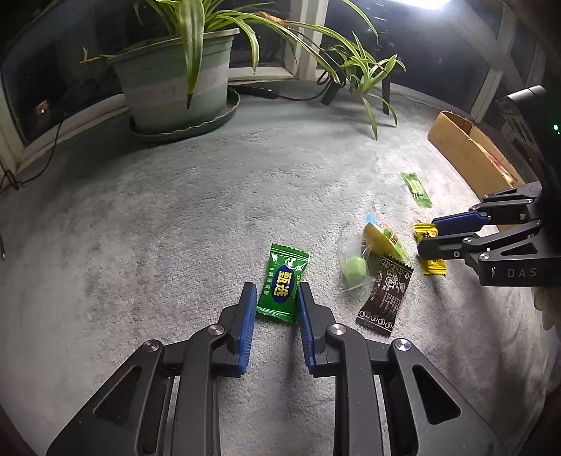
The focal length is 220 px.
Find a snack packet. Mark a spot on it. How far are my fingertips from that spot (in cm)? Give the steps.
Where the fingertips would meet: at (276, 289), depth ≈ 13.1 cm
Snack packet: at (287, 266), depth ≈ 12.9 cm
Ahead = object depth − fingertip depth = 12.9 − 13.1 = -0.2 cm
Right of the fingertips ≈ 0.7 cm
Down from the fingertips ≈ -1.5 cm
Total distance = √(ahead² + right² + down²) = √((-0.2)² + 0.7² + (-1.5)²) = 1.7 cm
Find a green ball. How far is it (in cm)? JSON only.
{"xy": [355, 265], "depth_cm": 13.2}
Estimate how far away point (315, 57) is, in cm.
13.4
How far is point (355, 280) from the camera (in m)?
0.13
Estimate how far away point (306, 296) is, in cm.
10.7
